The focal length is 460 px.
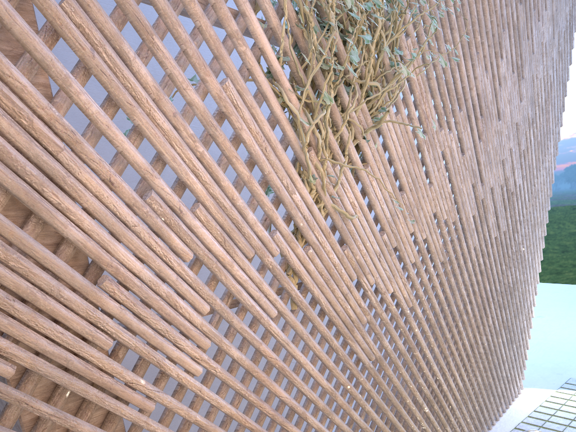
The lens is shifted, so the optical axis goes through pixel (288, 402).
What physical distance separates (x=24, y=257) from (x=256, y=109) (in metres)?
0.78

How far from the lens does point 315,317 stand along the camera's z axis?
1713 mm

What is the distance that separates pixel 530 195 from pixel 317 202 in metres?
2.86

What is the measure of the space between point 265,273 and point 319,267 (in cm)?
24

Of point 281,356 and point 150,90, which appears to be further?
point 281,356

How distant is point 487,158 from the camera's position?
2773 millimetres

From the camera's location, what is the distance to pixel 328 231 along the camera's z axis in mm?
1671

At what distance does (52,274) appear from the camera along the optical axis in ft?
3.32

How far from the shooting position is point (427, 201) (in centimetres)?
225

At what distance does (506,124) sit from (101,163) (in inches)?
115

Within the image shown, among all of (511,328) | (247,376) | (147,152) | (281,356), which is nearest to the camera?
(247,376)

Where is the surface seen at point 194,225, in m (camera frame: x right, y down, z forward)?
(-0.24, -0.46, 1.21)

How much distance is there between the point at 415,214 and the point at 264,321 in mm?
1156

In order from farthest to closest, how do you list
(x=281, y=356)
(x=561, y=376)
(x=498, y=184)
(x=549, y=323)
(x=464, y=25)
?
(x=549, y=323) > (x=561, y=376) > (x=281, y=356) > (x=498, y=184) > (x=464, y=25)

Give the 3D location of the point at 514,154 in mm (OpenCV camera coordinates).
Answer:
(1544, -1689, 3156)

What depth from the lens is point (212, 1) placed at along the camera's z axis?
44.7 inches

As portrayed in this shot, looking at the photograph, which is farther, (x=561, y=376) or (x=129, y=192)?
(x=561, y=376)

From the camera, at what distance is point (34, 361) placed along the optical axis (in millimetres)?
961

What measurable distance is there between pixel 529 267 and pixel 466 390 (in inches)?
58.8

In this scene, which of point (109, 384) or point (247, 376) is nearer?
point (109, 384)

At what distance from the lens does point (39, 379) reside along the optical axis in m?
1.04

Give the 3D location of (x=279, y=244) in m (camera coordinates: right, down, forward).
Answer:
(-0.03, -0.51, 1.49)

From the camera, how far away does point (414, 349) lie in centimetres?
250
